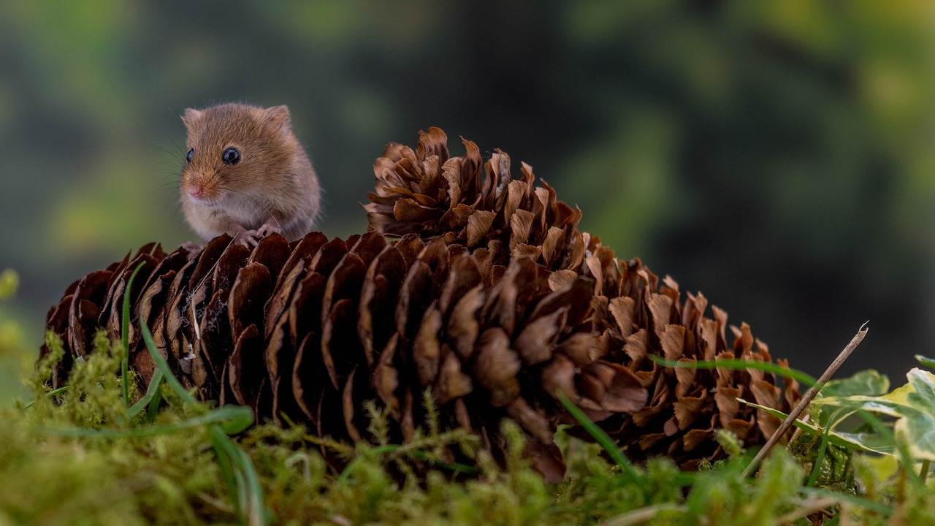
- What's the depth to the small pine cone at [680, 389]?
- 18.4 cm.
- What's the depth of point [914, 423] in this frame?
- 16.6 cm.
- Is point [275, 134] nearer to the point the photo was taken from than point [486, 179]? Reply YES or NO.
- NO.
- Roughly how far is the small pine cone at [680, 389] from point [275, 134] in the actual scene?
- 13.0 cm.
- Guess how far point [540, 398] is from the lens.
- 15.8 cm.
